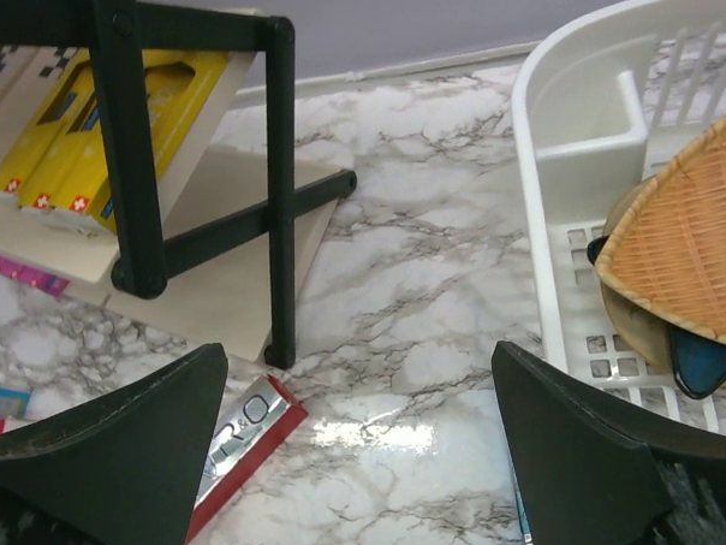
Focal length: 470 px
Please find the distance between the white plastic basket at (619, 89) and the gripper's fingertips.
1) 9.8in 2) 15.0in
2)
